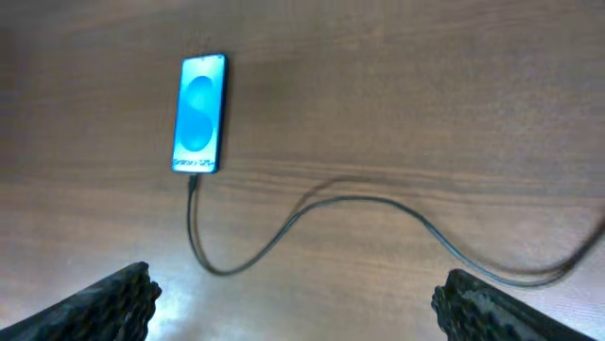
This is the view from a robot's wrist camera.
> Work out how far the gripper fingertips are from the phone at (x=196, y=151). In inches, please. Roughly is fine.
14 in.
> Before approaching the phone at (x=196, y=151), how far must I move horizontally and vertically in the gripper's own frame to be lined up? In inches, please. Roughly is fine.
5 in to the left, 3 in down.
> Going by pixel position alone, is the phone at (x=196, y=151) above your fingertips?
Yes.
